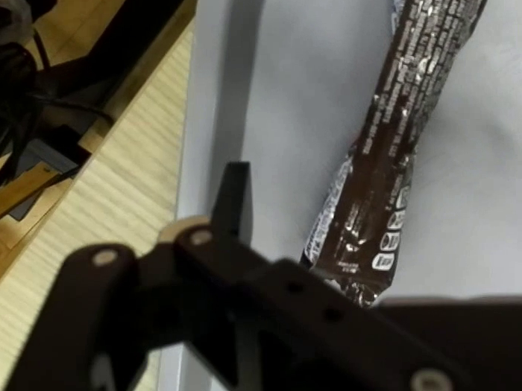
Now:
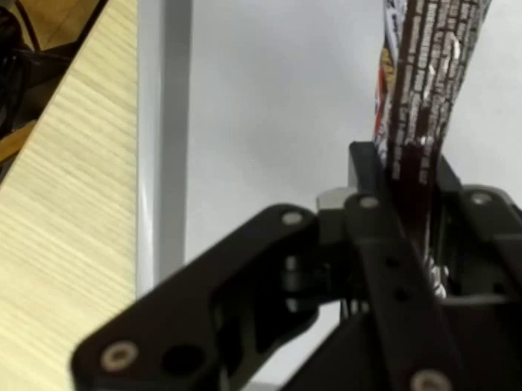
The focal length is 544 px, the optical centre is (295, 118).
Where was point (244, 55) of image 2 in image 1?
[307, 155]
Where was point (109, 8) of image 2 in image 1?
[150, 87]
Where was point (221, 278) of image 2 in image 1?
on the gripper
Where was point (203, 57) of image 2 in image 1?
[258, 153]
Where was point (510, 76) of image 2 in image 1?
out of view
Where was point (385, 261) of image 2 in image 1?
on the gripper
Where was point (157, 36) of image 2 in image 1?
[209, 132]
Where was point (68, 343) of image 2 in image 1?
out of view
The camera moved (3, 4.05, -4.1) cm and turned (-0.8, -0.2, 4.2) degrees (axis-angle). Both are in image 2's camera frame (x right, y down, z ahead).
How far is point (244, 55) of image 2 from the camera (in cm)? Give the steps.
Same point in image 1: (307, 155)
Lens distortion: small
Corrected for the turn = (307, 155) rotated by (0.8, 0.2, -4.2) degrees = (311, 146)
Disparity in y = 146 - 55 = 91 px
Pixels from centre = 146 - 118 = 28 px
Depth = (focal length × move down - pixels from centre × move ahead) / disparity = (544 × 4.05 - 28 × (-4.1)) / 91 = (2203.2 - (-114.8)) / 91 = 2318 / 91 = 25.5 cm
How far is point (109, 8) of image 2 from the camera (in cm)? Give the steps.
Same point in image 1: (150, 87)
Lens distortion: small
Corrected for the turn = (150, 87) rotated by (0.8, 0.2, -4.2) degrees = (150, 90)
Disparity in y = 90 - 8 = 82 px
Pixels from centre = 90 - 118 = -28 px
Depth = (focal length × move down - pixels from centre × move ahead) / disparity = (544 × 4.05 - (-28) × (-4.1)) / 82 = (2203.2 - 114.8) / 82 = 2088.4 / 82 = 25.5 cm
